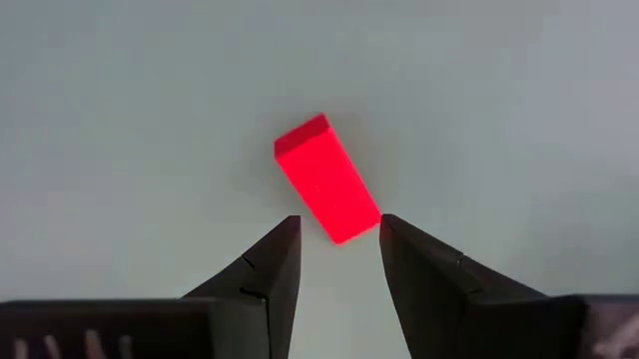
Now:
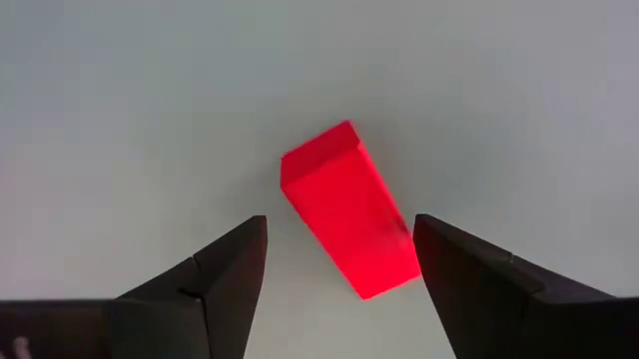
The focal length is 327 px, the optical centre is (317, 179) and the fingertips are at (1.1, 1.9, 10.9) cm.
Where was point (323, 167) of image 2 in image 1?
[307, 144]
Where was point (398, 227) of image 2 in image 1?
[362, 190]
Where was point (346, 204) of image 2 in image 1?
[324, 171]
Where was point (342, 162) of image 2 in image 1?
[320, 141]
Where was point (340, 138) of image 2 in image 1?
[318, 126]
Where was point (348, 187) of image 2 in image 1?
[324, 159]
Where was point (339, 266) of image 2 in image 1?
[319, 220]
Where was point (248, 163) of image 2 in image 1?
[251, 145]
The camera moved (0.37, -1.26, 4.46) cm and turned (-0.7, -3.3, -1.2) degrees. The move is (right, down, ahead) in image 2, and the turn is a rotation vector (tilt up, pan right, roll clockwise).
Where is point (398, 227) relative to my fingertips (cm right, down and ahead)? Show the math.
In image 1: (362, 190)
Lens distortion: small
Corrected for the turn = (362, 190) rotated by (0.7, 3.3, 1.2) degrees = (381, 187)
Shift in y = 187 - 227 = -40 px
Pixels from centre = 187 - 179 = 8 px
Depth = (focal length · move down - pixels from centre · move ahead) / shift = (327 · (-1.26) - 8 · 4.46) / (-40) = (-412.02 - 35.68) / (-40) = -447.7 / (-40) = 11.2 cm
Right of the camera = (x - centre x) · depth / focal length = (398 - 317) · 11.2 / 327 = 2.8 cm
Down from the camera = (y - centre y) · depth / focal length = (227 - 179) · 11.2 / 327 = 1.6 cm
Offset = (right, down, depth) - fingertips = (2.8, 1.6, 11.2) - (1.1, 1.9, 10.9) = (1.7, -0.3, 0.3) cm
Between the fingers? yes
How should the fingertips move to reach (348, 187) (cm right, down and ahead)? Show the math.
In image 1: (324, 159)
Lens distortion: small
Corrected for the turn = (324, 159) rotated by (0.7, 3.3, 1.2) degrees = (343, 155)
Shift in y = 155 - 187 = -32 px
Pixels from centre = 155 - 179 = -24 px
Depth = (focal length · move down - pixels from centre · move ahead) / shift = (327 · (-1.26) - (-24) · 4.46) / (-32) = (-412.02 - (-107.04)) / (-32) = -304.98 / (-32) = 9.5 cm
Right of the camera = (x - centre x) · depth / focal length = (348 - 317) · 9.5 / 327 = 0.9 cm
Down from the camera = (y - centre y) · depth / focal length = (187 - 179) · 9.5 / 327 = 0.2 cm
Offset = (right, down, depth) - fingertips = (0.9, 0.2, 9.5) - (1.1, 1.9, 10.9) = (-0.2, -1.7, -1.4) cm
Between the fingers? no
